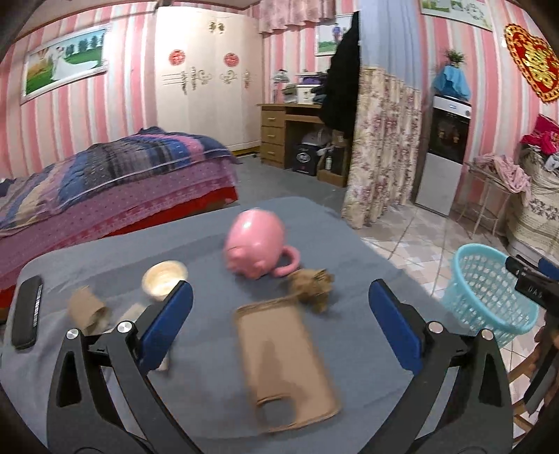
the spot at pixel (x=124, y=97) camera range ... 188 centimeters
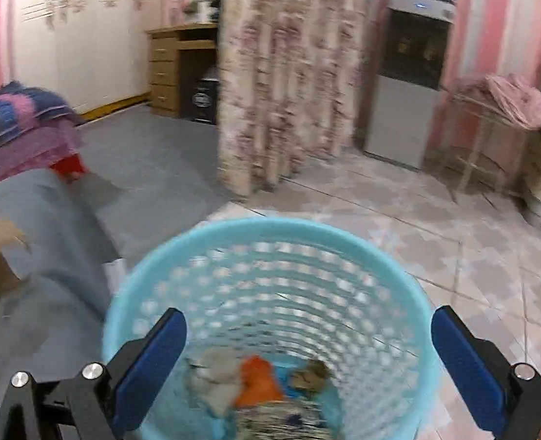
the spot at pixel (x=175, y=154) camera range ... 164 centimeters
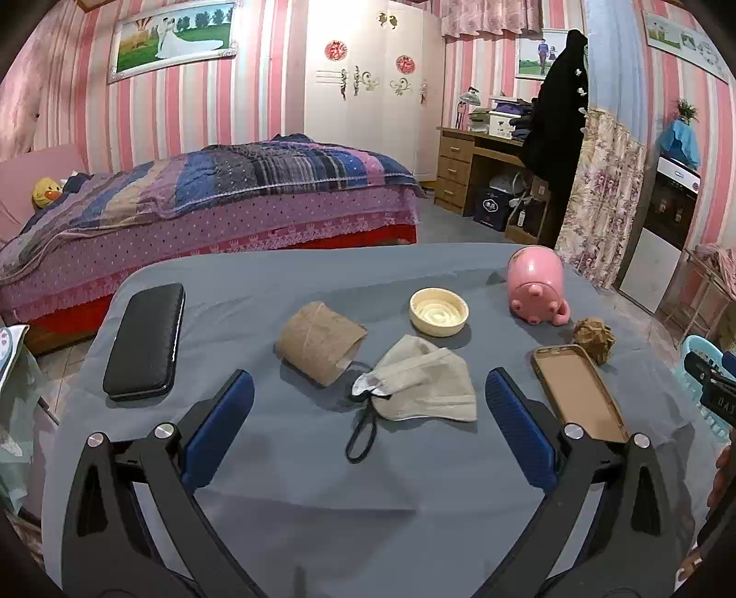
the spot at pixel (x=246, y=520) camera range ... 12 centimeters
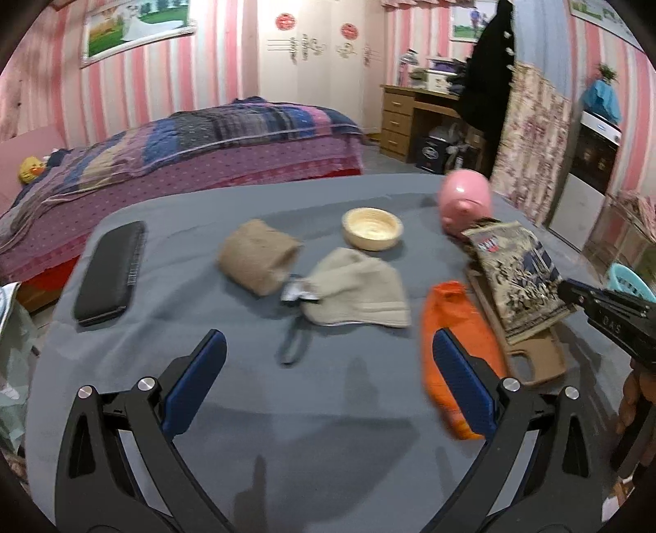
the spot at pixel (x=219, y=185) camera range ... 95 centimeters
